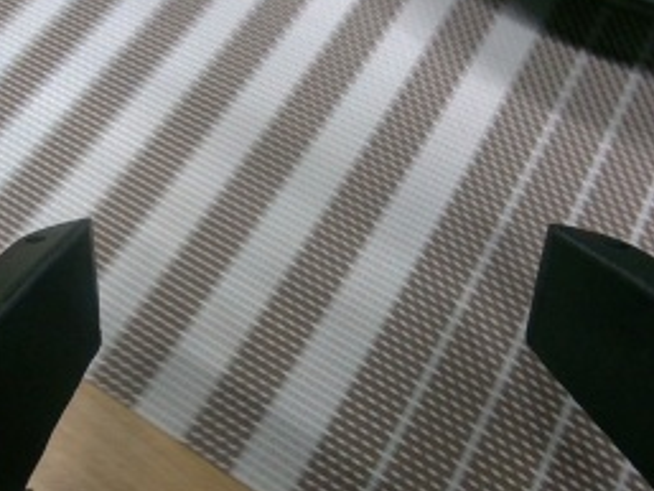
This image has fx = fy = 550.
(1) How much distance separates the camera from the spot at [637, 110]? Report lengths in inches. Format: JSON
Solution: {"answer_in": 5.5}
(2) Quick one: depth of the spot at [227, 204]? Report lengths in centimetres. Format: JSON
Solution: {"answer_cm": 12.4}
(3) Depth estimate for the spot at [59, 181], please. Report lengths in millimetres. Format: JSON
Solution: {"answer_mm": 123}
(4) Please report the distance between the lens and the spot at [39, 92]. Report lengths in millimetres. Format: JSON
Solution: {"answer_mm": 131}
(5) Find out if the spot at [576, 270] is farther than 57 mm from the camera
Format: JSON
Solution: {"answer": true}
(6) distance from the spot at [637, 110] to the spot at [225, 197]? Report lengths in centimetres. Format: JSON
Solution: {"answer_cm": 10.0}
